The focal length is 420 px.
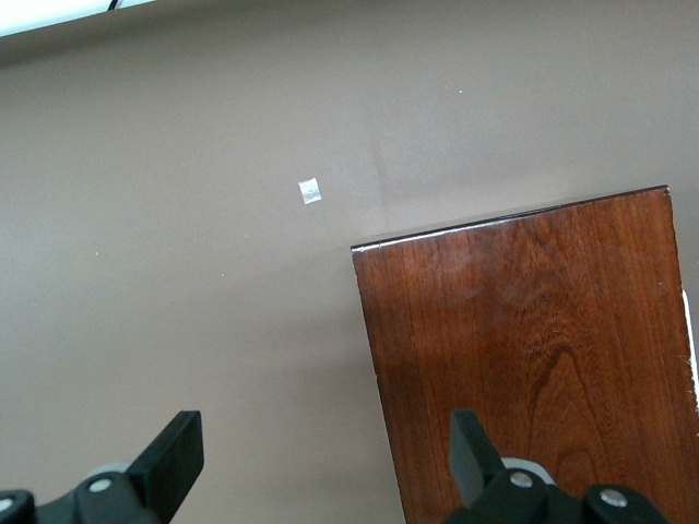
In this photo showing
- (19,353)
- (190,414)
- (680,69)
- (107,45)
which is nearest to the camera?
(190,414)

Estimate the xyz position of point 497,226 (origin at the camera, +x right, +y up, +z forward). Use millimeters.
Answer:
(117, 33, 341)

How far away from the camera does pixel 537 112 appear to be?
0.529m

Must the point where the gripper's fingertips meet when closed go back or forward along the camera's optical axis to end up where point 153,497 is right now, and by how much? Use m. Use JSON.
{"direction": "back", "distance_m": 0.048}

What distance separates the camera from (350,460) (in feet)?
1.931

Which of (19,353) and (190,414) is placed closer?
(190,414)

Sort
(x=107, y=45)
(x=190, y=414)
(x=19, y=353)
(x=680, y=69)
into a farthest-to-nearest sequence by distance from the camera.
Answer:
(x=19, y=353) > (x=107, y=45) > (x=680, y=69) > (x=190, y=414)

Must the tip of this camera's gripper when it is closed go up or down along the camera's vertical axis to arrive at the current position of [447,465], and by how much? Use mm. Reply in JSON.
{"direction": "down", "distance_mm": 109}

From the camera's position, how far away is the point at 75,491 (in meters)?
0.105

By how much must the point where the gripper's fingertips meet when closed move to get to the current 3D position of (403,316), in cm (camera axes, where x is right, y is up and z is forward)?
(5.3, 2.1, 19.0)

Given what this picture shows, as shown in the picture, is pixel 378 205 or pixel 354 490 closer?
pixel 378 205

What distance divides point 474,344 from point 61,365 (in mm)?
589

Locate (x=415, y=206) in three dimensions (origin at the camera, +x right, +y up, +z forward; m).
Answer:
(0.081, 0.078, 0.552)

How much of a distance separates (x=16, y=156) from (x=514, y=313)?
0.674 m

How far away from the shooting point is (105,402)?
1.998 feet

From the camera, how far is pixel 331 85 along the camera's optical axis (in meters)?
0.544

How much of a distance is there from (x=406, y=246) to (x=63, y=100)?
0.534 meters

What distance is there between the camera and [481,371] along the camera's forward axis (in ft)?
1.160

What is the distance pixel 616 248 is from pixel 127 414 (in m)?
0.645

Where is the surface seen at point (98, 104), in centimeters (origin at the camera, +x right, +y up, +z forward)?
(-34.4, 22.0, 56.8)

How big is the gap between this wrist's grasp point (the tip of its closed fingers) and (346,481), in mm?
490

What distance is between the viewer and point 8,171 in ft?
1.928

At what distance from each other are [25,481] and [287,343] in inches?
18.06

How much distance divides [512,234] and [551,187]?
9.57 inches

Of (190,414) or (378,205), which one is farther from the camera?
(378,205)

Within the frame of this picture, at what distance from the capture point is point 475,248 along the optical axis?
0.344 m

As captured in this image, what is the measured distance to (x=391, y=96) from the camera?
54.0 centimetres
